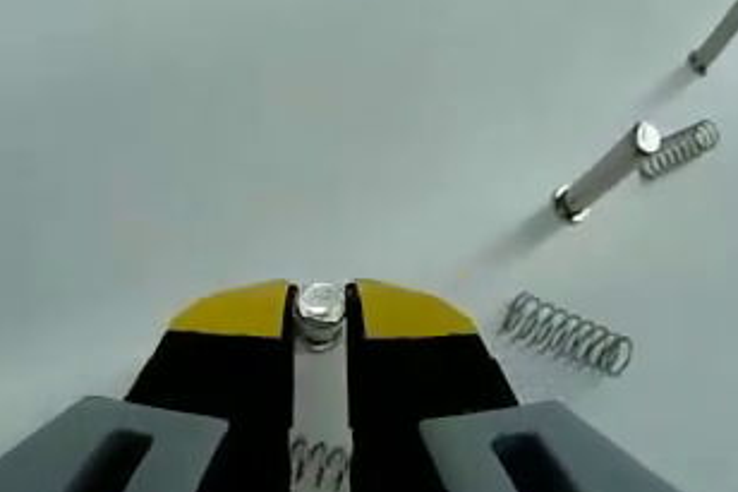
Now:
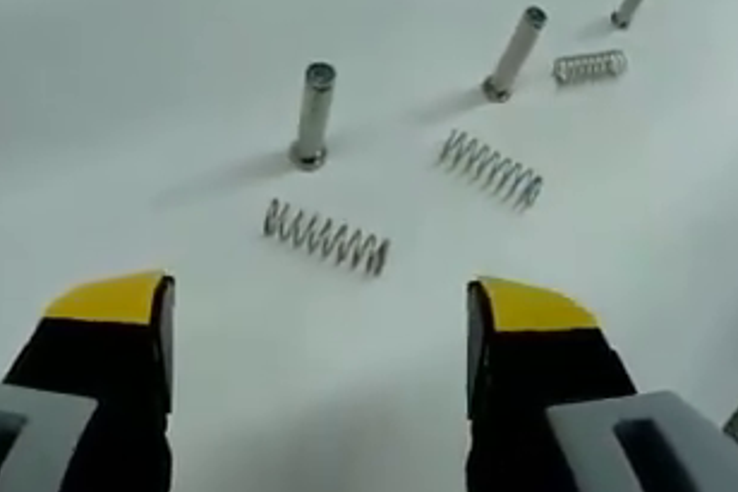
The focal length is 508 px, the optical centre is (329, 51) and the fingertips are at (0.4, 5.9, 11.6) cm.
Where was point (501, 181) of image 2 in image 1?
[582, 349]
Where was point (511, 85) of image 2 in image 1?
[591, 203]
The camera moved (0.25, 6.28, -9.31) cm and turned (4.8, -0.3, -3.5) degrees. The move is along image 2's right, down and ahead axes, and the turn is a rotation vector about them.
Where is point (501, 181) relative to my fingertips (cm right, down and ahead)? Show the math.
In image 1: (582, 349)
Lens distortion: too large to triangulate
Estimated depth ≈ 23.1 cm
Right of the camera ≈ 8.4 cm
Down from the camera ≈ 6.3 cm
Offset = (right, down, depth) - fingertips = (8.4, 6.3, 23.1) - (0.4, 5.9, 11.6) = (8.0, 0.4, 11.5) cm
Between the fingers? no
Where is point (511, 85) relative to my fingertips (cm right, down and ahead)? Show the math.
In image 1: (591, 203)
Lens distortion: too large to triangulate
Estimated depth ≈ 26.4 cm
Right of the camera ≈ 9.9 cm
Down from the camera ≈ 1.8 cm
Offset = (right, down, depth) - fingertips = (9.9, 1.8, 26.4) - (0.4, 5.9, 11.6) = (9.5, -4.1, 14.8) cm
Between the fingers? no
